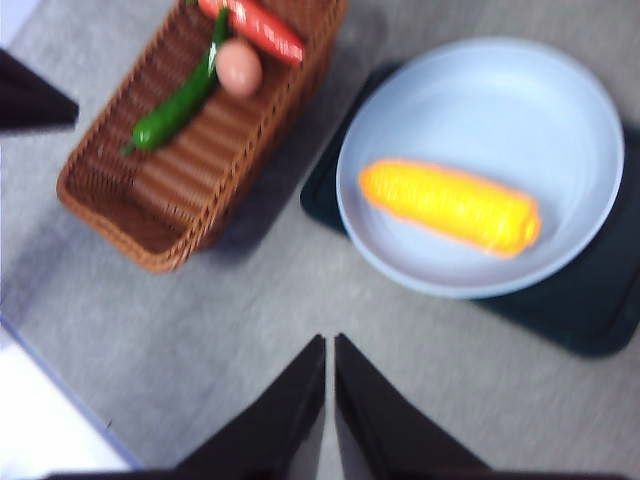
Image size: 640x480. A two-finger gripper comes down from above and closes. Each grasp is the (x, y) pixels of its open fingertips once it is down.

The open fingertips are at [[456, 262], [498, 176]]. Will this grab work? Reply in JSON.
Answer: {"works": true}

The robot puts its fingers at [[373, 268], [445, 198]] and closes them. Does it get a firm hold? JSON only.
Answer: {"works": false, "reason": "finger_hits_object"}

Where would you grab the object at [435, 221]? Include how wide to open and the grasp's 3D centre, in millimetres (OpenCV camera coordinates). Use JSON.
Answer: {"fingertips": [[424, 244], [462, 170]], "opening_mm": 64, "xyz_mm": [86, -24, 338]}

